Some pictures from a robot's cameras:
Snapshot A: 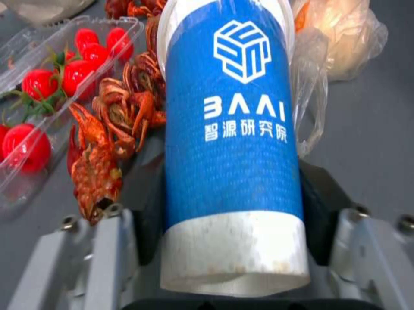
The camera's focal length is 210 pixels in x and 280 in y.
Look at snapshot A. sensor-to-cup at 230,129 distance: 8.3 cm.
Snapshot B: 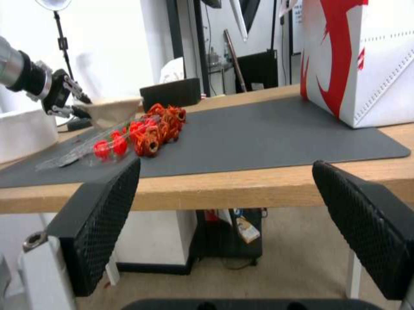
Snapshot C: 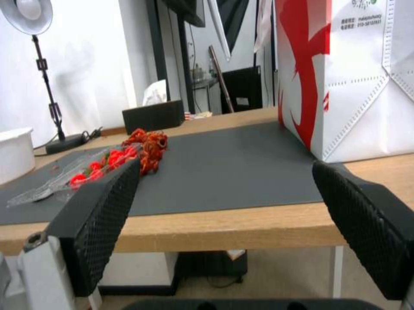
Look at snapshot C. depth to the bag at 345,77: 30.3 cm.
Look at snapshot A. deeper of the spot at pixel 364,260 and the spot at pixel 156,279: The spot at pixel 156,279.
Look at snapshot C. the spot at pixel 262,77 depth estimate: 267.8 cm.
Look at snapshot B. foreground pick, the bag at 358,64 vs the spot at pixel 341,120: The bag at 358,64.
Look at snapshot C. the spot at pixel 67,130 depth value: 103.8 cm.
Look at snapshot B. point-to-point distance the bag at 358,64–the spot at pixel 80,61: 110.9 cm.
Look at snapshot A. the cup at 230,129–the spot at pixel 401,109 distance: 16.4 cm.
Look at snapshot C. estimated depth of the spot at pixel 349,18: 28.8 cm.
